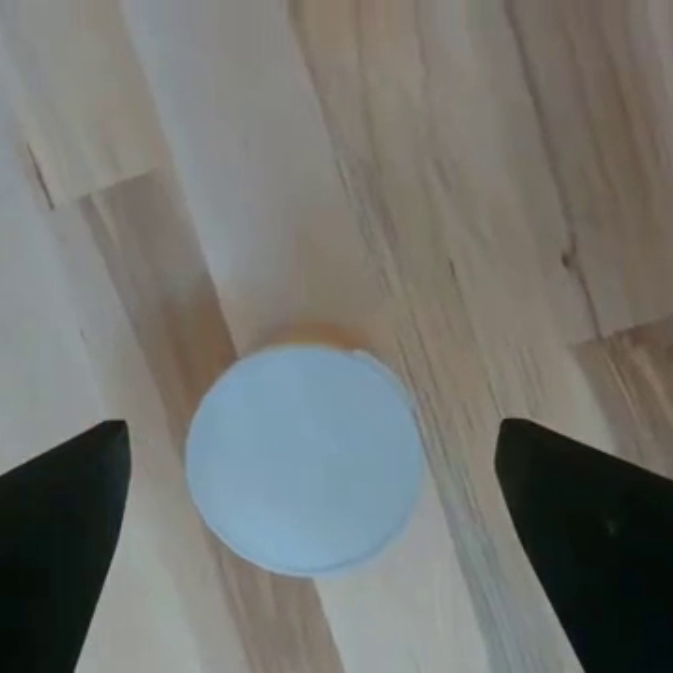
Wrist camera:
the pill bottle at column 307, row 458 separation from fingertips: 4 millimeters
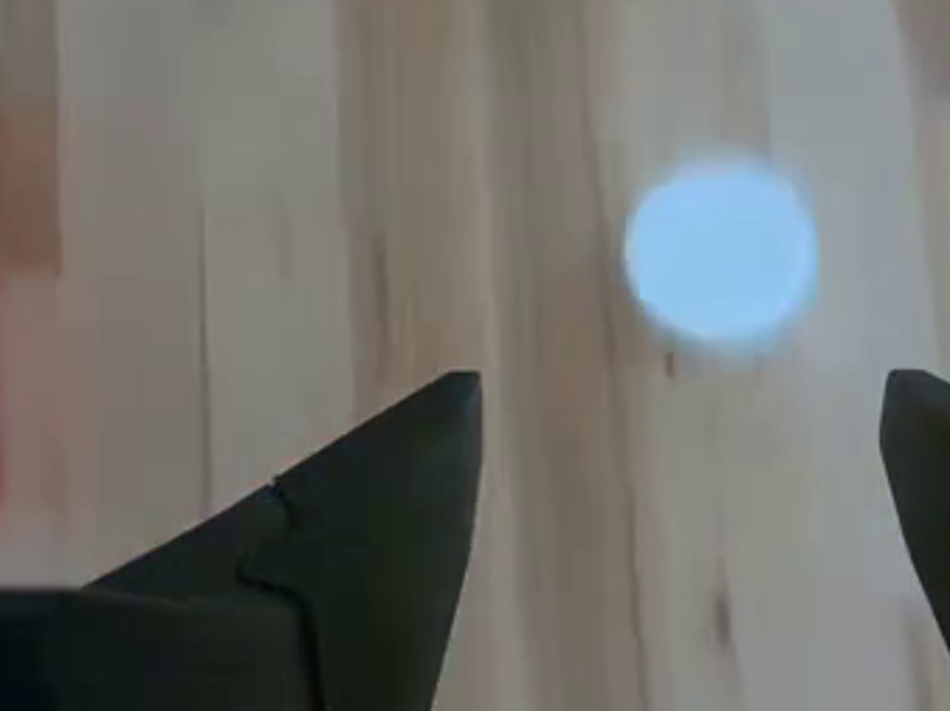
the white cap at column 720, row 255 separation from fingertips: 104 millimeters
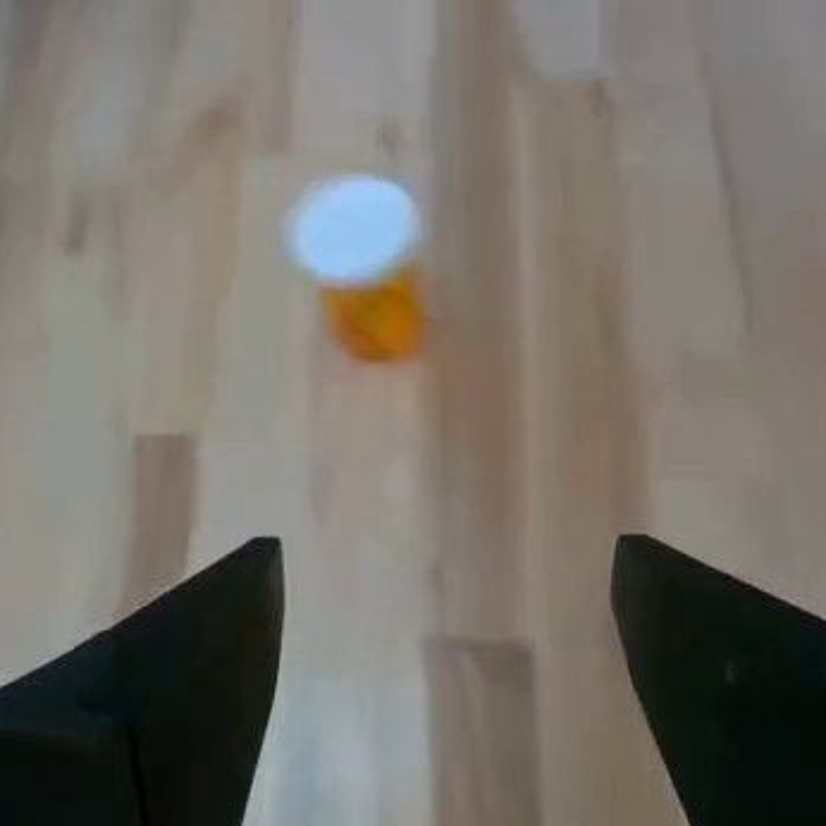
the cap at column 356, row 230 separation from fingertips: 184 millimeters
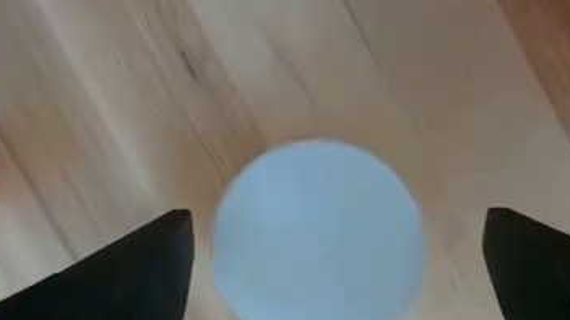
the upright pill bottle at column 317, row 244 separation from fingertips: 6 millimeters
